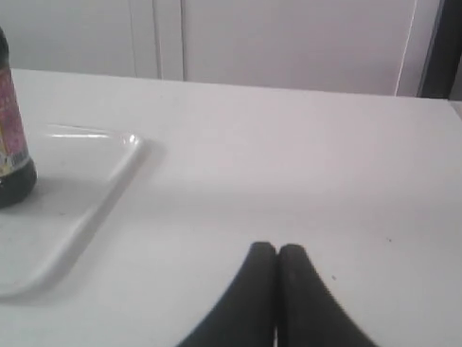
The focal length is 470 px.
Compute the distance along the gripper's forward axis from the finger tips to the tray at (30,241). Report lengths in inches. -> Still 10 in.
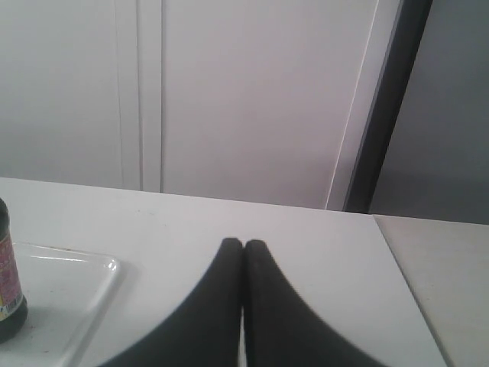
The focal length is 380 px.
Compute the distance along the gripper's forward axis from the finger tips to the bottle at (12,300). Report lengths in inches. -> Still 10 in.
